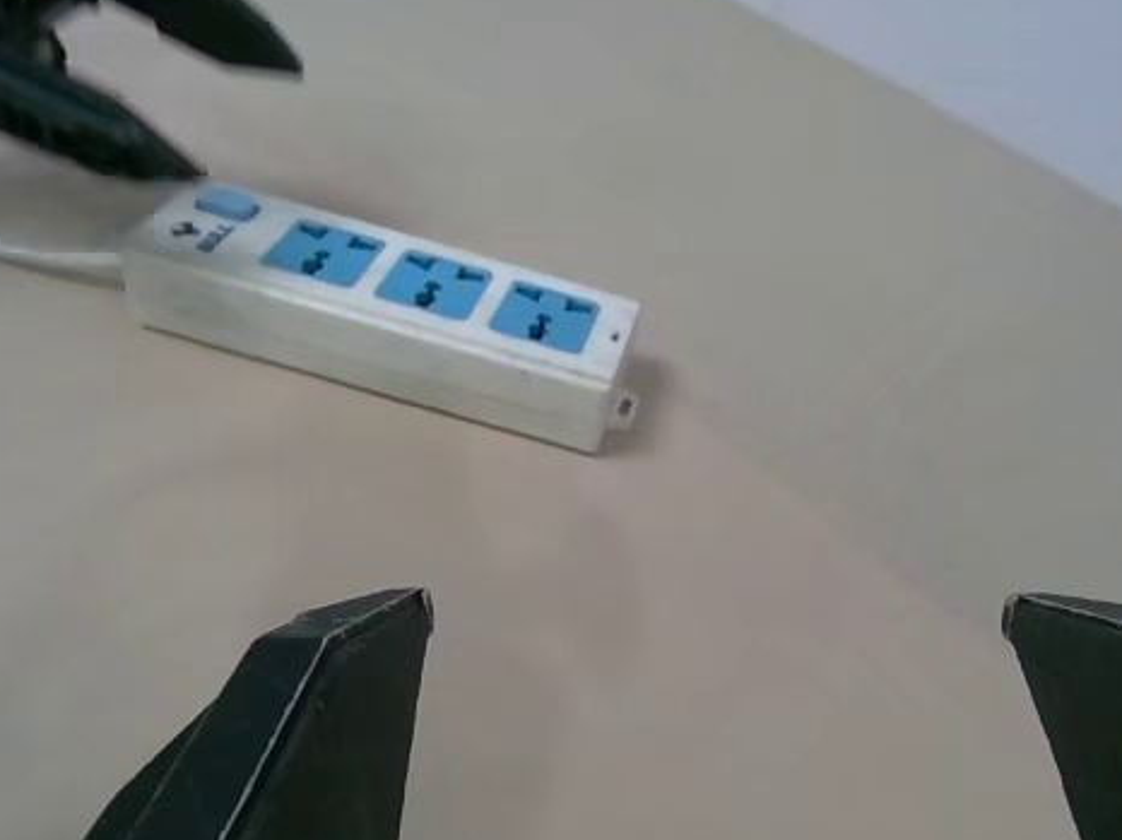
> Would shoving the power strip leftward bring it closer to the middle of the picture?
no
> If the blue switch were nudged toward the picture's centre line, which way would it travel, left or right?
right
